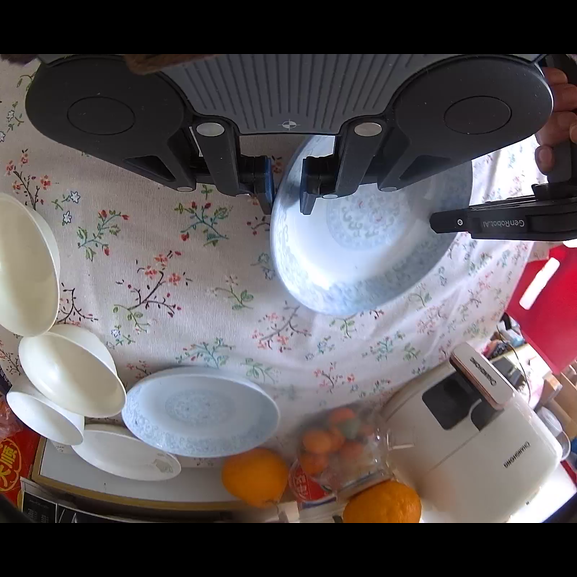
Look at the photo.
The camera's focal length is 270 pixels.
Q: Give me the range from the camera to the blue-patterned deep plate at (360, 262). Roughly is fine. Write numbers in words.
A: Nineteen centimetres.
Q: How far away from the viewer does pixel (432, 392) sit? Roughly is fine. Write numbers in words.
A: Thirty-three centimetres.
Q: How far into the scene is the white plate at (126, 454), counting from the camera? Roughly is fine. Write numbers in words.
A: Thirty centimetres.
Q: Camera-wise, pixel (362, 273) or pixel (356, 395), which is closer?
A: Pixel (362, 273).
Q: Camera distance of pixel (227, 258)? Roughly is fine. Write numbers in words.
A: Twenty centimetres.
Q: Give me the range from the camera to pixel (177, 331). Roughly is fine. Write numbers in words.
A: Twenty-two centimetres.
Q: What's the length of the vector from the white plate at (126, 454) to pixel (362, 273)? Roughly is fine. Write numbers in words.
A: Forty-four centimetres.
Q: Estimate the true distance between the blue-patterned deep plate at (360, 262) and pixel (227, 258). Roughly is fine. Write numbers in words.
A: Ten centimetres.
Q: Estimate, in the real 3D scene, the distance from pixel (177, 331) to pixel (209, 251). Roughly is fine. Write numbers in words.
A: Eight centimetres.
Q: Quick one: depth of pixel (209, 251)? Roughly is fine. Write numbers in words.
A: Nineteen centimetres.
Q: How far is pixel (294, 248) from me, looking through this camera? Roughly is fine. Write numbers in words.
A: Seventeen centimetres.
